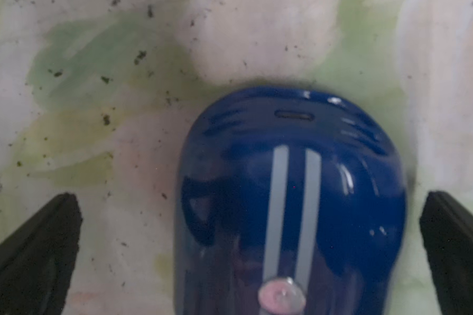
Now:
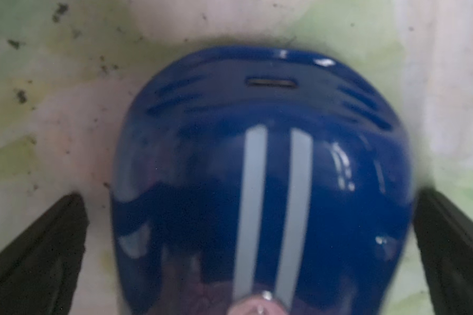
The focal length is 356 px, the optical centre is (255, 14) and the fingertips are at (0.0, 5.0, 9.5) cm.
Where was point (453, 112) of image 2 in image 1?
[451, 148]
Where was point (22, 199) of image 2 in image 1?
[97, 203]
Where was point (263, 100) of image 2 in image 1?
[286, 128]
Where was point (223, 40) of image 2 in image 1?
[259, 81]
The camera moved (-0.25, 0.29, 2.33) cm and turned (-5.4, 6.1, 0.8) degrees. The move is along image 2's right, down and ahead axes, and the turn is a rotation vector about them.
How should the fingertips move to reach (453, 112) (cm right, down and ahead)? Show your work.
Same point in image 1: (451, 148)
Lens distortion: small
Without the rotation = (451, 148) rotated by (5.4, -6.1, -0.8) degrees = (401, 103)
Disparity in x = 401 - 453 = -52 px
Pixels from centre = 401 - 255 = 146 px
Depth = (focal length · move right - pixels from centre · move ahead) / disparity = (356 · (-0.25) - 146 · 2.33) / (-52) = (-89 - 340.18) / (-52) = -429.18 / (-52) = 8.3 cm
Right of the camera ≈ 4.6 cm
Down from the camera ≈ 2.1 cm
Offset = (right, down, depth) - fingertips = (4.6, 2.1, 8.3) - (0.0, 5.0, 9.5) = (4.6, -2.9, -1.2) cm
Between the fingers? no
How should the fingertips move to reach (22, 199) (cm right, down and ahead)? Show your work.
Same point in image 1: (97, 203)
Lens distortion: small
Without the rotation = (97, 203) rotated by (5.4, -6.1, -0.8) degrees = (60, 173)
Disparity in x = 60 - 22 = 38 px
Pixels from centre = 60 - 255 = -195 px
Depth = (focal length · move right - pixels from centre · move ahead) / disparity = (356 · (-0.25) - (-195) · 2.33) / 38 = (-89 - (-454.35)) / 38 = 365.35 / 38 = 9.6 cm
Right of the camera ≈ -6.3 cm
Down from the camera ≈ 4.7 cm
Offset = (right, down, depth) - fingertips = (-6.3, 4.7, 9.6) - (0.0, 5.0, 9.5) = (-6.3, -0.3, 0.1) cm
Between the fingers? no
